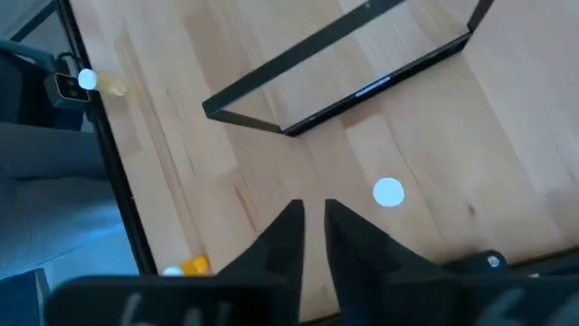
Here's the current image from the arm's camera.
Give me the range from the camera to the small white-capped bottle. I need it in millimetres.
320 mm.

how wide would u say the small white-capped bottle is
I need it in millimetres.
32 mm.

